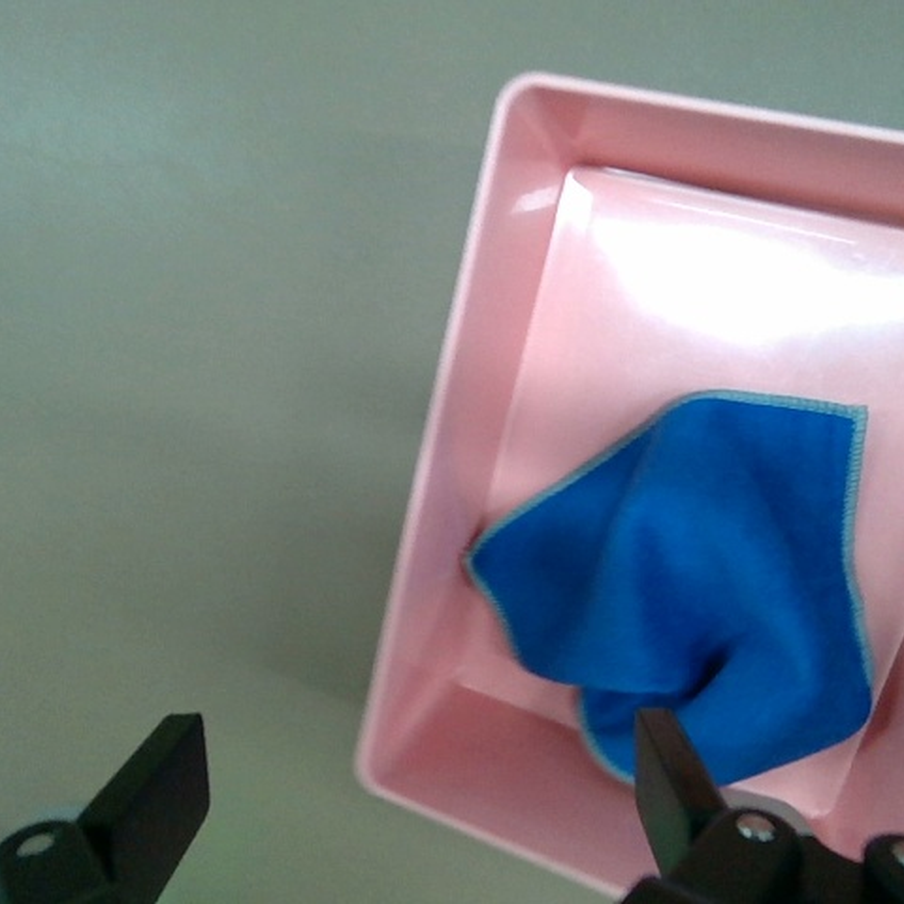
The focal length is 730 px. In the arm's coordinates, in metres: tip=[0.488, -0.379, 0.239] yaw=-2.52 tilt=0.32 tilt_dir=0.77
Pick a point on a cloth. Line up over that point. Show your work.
Cloth: at (678, 575)
Where the gripper would land: (587, 499)
Offset right in the picture ≈ 0.049 m
Offset up in the picture ≈ -0.031 m
Picture right, in the arm's axes = (cos(yaw), sin(yaw)) = (cos(-2.52), sin(-2.52)) = (-0.813, -0.582)
Picture up, in the arm's axes = (-sin(yaw), cos(yaw)) = (0.582, -0.813)
Move = offset right * picture right + offset up * picture up = 0.049 * (-0.813, -0.582) + (-0.031) * (0.582, -0.813) = (-0.058, -0.003) m
Target = tip + move = (0.488, -0.379) + (-0.058, -0.003) = (0.430, -0.382) m
Length of the move = sqrt((-0.058)^2 + (-0.003)^2) = 0.058 m
Lined up before the move (within 0.02 m)? 0.058 >= 0.02, so no
